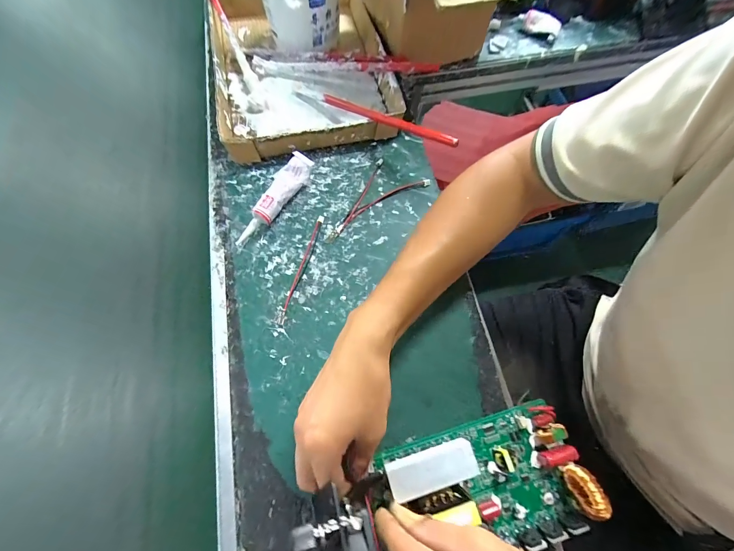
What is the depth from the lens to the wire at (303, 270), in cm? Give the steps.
Edges: (323, 215), (279, 324)
Real size across the line of sight ~ 13.4 cm
Apparent size = sqrt((323 - 279)**2 + (324 - 215)**2) = 118 px
Focal length ~ 310 px
Depth = focal length * real size / apparent size = 310 * 13.4 / 118 = 35.2 cm
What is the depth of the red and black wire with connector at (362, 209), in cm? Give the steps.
Edges: (326, 238), (429, 179)
Real size across the line of sight ~ 14.8 cm
Apparent size = sqrt((429 - 326)**2 + (238 - 179)**2) = 119 px
Depth = focal length * real size / apparent size = 310 * 14.8 / 119 = 38.6 cm
